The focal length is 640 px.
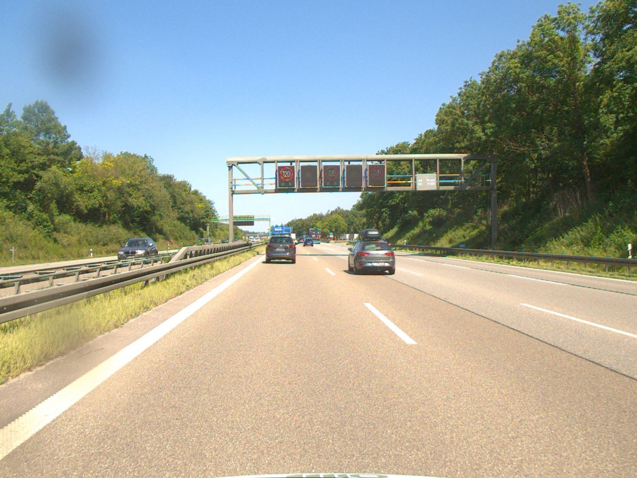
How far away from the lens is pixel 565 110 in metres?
49.6

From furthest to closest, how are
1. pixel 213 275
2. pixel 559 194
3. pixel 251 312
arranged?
pixel 559 194 > pixel 213 275 > pixel 251 312

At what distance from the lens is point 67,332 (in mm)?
8602

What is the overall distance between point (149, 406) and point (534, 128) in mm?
54463

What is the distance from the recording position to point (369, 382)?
6887 mm

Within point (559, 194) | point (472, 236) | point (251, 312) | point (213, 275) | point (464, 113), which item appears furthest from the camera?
point (464, 113)

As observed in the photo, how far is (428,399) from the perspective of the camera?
6157 mm

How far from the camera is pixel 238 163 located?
55224mm

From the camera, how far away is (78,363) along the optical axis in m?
7.73

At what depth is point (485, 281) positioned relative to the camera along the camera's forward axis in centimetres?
2269

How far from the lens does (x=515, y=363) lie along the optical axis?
7885mm

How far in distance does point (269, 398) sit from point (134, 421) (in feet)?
4.38

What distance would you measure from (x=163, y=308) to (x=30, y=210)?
219ft

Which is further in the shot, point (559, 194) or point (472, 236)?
point (472, 236)

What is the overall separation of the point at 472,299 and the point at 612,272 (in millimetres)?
14600

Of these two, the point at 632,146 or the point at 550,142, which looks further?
the point at 550,142

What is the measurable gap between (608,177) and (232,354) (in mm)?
48823

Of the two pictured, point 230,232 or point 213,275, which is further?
point 230,232

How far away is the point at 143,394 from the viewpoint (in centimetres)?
617

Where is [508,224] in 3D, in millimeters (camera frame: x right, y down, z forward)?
(16119, -1147, 54963)

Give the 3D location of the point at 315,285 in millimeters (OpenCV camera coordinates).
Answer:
(-103, 1408, 20344)

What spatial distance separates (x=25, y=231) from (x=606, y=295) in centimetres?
6474

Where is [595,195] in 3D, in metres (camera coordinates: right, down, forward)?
(20.51, -3.05, 48.14)
